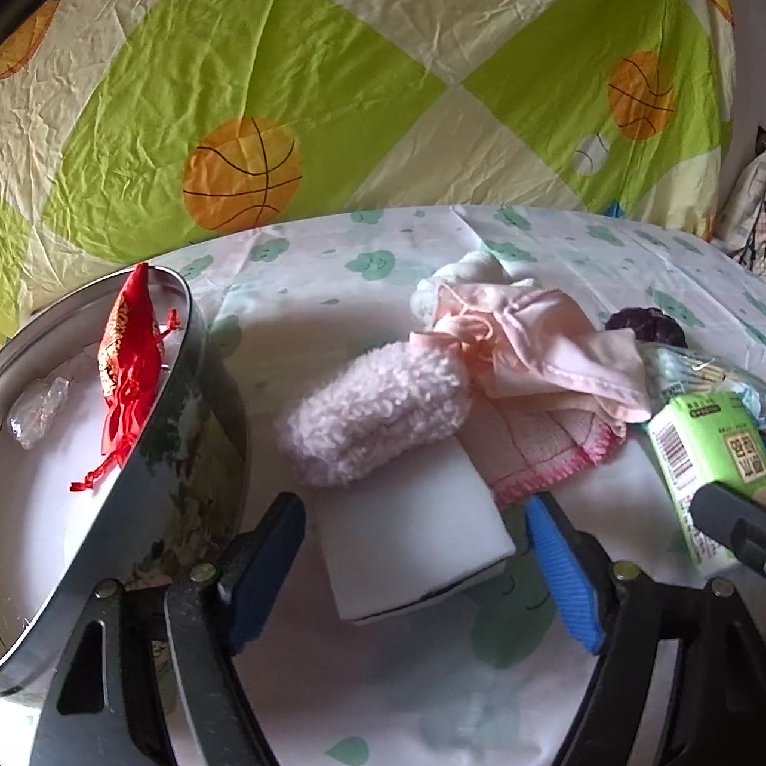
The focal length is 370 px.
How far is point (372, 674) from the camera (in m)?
0.095
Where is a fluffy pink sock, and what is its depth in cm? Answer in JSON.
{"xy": [365, 412], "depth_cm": 10.8}
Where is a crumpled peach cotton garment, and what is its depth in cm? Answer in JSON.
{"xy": [520, 347], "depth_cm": 12.7}
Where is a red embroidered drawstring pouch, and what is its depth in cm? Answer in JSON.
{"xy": [126, 359], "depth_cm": 14.2}
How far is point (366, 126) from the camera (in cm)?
31.7
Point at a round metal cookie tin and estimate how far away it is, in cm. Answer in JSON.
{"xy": [210, 424], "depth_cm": 12.2}
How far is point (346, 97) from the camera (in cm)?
28.0
